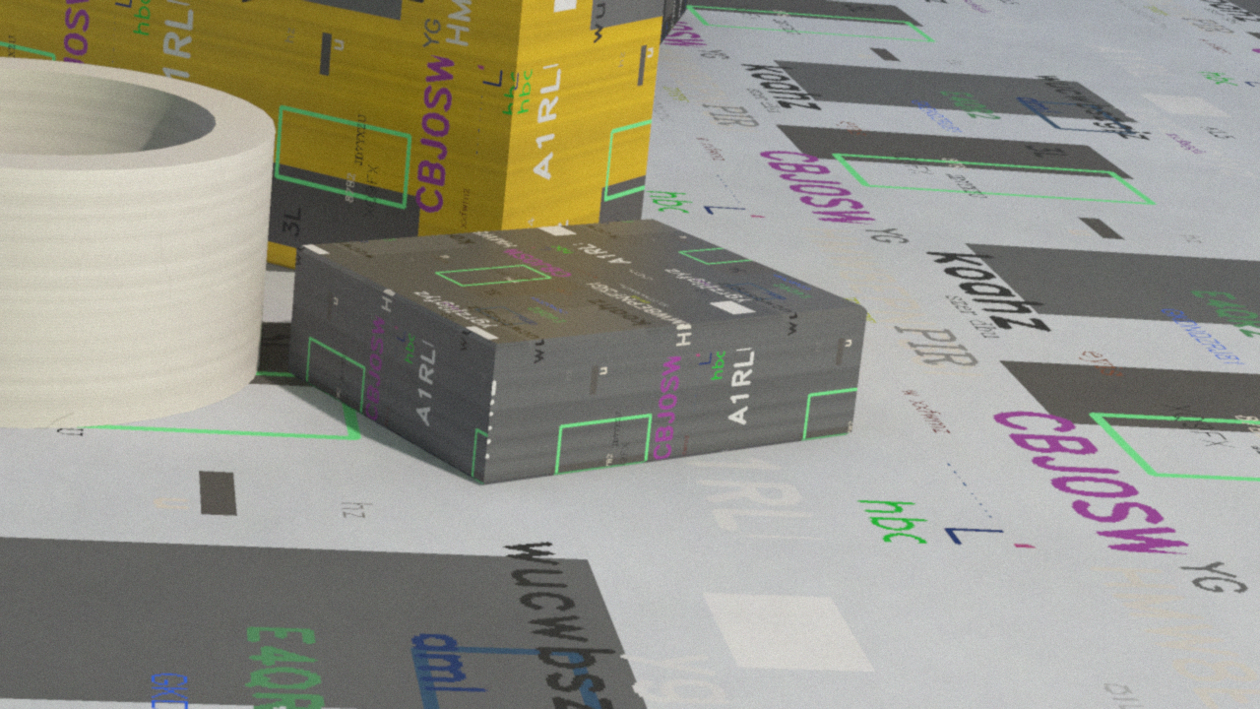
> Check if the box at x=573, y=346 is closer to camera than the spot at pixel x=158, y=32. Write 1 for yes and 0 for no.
1
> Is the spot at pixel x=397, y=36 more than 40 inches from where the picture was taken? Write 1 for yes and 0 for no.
0
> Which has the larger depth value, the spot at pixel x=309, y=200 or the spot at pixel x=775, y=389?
The spot at pixel x=309, y=200
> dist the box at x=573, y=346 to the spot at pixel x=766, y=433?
2.1 inches
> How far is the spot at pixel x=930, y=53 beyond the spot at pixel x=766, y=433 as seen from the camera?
17.7 inches
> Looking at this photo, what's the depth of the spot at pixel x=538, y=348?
20.3 inches
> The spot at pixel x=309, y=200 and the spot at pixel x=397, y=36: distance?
1.8 inches
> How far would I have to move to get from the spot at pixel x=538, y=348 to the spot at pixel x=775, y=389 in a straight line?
2.3 inches
